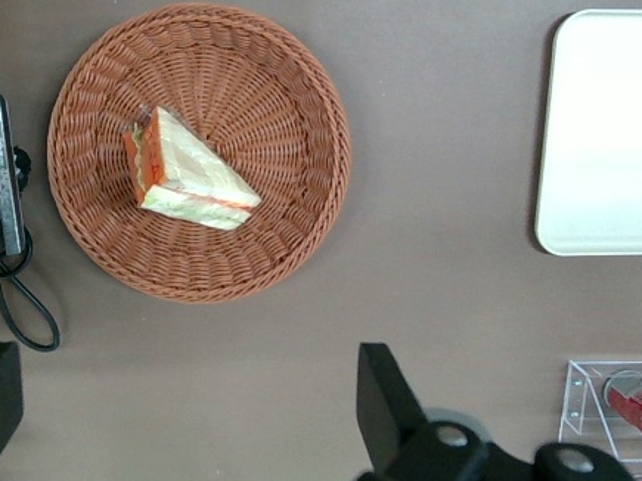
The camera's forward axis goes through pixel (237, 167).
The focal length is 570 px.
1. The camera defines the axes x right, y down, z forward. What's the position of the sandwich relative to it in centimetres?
(-3.9, 0.8, 50.2)
